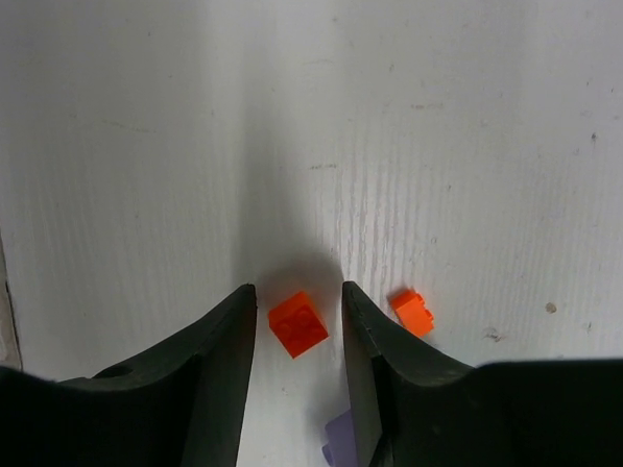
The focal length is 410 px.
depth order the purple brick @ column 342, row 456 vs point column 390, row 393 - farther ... The purple brick @ column 342, row 456
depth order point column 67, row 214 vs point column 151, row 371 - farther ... Point column 67, row 214
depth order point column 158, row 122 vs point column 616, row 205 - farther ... Point column 616, row 205
